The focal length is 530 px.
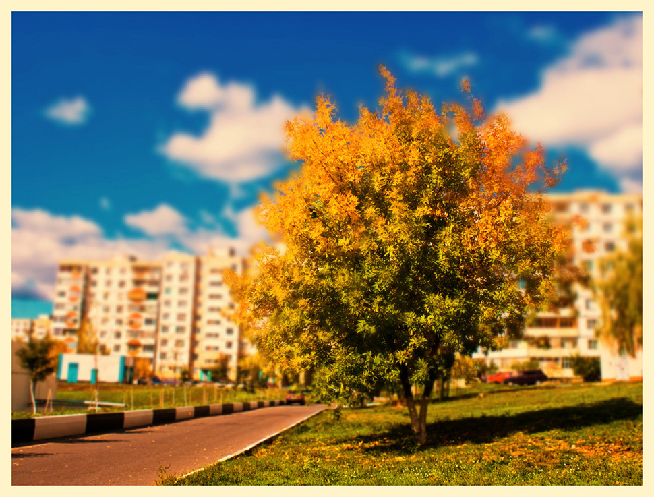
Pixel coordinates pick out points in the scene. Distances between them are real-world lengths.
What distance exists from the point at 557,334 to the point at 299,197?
3550 centimetres

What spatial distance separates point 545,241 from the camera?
11.0 meters

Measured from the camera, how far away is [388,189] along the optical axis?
10.9 m

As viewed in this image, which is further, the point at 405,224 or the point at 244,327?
the point at 244,327

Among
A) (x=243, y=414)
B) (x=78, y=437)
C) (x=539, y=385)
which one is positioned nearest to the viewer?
(x=78, y=437)

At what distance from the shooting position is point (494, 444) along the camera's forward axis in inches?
436

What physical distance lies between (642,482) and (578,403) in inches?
466

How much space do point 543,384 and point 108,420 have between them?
38.7 meters

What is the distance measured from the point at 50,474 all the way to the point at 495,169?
10164mm

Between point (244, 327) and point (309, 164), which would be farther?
point (244, 327)

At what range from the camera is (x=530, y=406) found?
20.1m

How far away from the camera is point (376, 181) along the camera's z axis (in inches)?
418

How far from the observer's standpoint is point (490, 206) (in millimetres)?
11445

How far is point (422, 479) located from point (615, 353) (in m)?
11.8

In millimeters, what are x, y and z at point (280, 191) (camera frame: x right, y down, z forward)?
(-1019, -1250, 11805)

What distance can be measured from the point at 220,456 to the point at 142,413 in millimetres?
9244

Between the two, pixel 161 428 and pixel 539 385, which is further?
pixel 539 385

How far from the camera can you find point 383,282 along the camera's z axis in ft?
32.3

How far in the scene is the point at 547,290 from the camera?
1141 cm

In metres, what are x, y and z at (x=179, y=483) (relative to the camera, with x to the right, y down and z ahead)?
(-2.09, 3.33, 7.59)

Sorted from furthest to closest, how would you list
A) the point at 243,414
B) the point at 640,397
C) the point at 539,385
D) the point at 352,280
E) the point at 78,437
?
the point at 539,385 → the point at 243,414 → the point at 640,397 → the point at 78,437 → the point at 352,280

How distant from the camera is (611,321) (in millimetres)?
12562

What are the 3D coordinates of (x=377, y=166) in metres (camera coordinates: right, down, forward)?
(1.04, -1.67, 10.97)
